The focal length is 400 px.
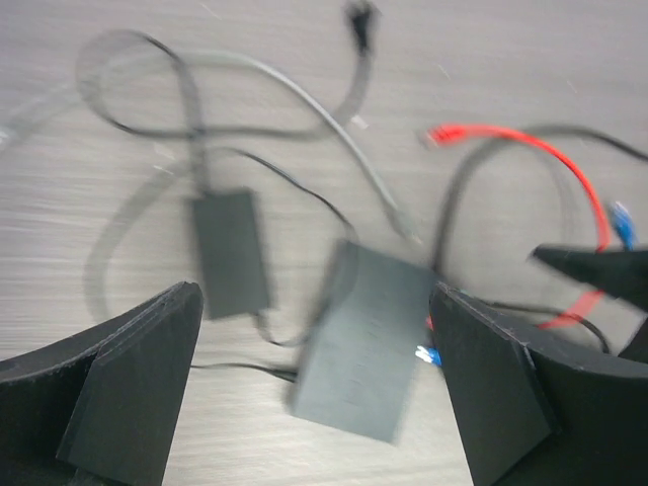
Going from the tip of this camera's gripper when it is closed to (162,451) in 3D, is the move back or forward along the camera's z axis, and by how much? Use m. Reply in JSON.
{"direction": "back", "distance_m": 0.036}

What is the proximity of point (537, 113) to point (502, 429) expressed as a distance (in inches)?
17.03

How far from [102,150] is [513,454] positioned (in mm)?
381

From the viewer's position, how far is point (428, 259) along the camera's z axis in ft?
1.298

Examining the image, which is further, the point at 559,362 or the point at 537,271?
the point at 537,271

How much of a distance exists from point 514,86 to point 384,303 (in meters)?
0.283

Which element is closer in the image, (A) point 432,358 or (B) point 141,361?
(B) point 141,361

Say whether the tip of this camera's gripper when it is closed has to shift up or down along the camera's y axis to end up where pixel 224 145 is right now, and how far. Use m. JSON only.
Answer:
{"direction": "up", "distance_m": 0.112}

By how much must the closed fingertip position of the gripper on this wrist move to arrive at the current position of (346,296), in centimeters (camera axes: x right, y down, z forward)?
(2.3, 2.7, 20.4)

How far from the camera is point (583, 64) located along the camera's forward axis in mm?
449

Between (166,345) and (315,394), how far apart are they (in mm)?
250

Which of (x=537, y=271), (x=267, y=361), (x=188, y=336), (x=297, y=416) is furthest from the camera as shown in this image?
(x=537, y=271)

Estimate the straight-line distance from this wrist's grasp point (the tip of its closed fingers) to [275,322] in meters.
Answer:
0.226

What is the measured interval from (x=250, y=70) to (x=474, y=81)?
235 millimetres

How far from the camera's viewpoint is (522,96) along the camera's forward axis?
431mm

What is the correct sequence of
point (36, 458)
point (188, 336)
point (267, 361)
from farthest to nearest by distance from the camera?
1. point (267, 361)
2. point (188, 336)
3. point (36, 458)

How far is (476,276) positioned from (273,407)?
235mm

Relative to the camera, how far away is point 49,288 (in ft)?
1.099

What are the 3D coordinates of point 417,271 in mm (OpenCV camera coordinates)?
(85, 25, 367)

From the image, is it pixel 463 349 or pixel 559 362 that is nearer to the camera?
pixel 559 362

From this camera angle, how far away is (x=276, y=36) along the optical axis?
0.389m

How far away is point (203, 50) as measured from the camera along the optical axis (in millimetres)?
375

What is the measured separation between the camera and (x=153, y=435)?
4.20 inches

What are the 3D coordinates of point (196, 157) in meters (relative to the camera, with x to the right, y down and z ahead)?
(-0.118, -0.081, 0.366)

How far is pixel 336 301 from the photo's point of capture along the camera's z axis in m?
0.352

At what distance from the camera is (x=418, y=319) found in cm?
36.3

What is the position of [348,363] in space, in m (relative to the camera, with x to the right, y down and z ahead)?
(0.021, 0.104, 0.348)
